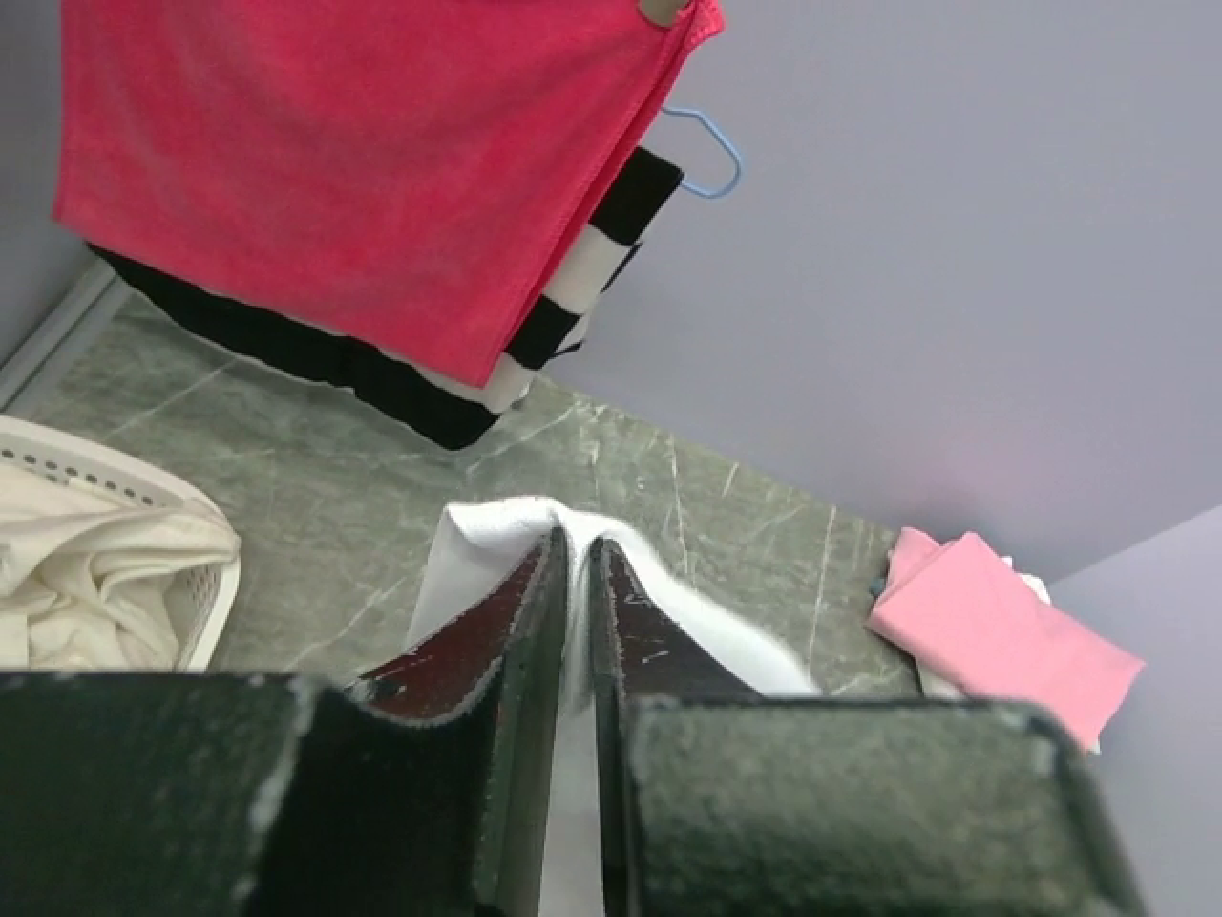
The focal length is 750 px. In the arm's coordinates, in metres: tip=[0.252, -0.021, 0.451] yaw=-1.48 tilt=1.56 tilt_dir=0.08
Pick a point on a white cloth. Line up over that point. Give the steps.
White cloth: pixel (90, 562)
Spot straight below the gripper: (248, 884)
Offset right in the image ≈ -0.137 m
Offset up in the image ≈ 0.134 m
Image right, in the arm's axes = (cos(yaw), sin(yaw)) = (cos(-1.48), sin(-1.48)) = (0.091, -0.996)
Image up, in the arm's axes = (-sin(yaw), cos(yaw)) = (0.996, 0.091)
Move = offset right × image right + offset up × image up = -0.137 × (0.091, -0.996) + 0.134 × (0.996, 0.091) = (0.121, 0.149) m
Goal = tip + move = (0.252, -0.021) + (0.121, 0.149) = (0.373, 0.128) m
Distance to move = √(0.121² + 0.149²) = 0.192 m
Already lined up (within 0.02 m)? 0.192 ≥ 0.02, so no
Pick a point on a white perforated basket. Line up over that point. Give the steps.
White perforated basket: pixel (201, 593)
Spot straight below the gripper: (248, 884)
Offset right in the image ≈ -0.079 m
Offset up in the image ≈ 0.143 m
Image right, in the arm's axes = (cos(yaw), sin(yaw)) = (cos(-1.48), sin(-1.48)) = (0.091, -0.996)
Image up, in the arm's axes = (-sin(yaw), cos(yaw)) = (0.996, 0.091)
Move = offset right × image right + offset up × image up = -0.079 × (0.091, -0.996) + 0.143 × (0.996, 0.091) = (0.135, 0.092) m
Goal = tip + move = (0.252, -0.021) + (0.135, 0.092) = (0.387, 0.071) m
Distance to move = √(0.135² + 0.092²) = 0.163 m
Already lined up (within 0.02 m)? 0.163 ≥ 0.02, so no
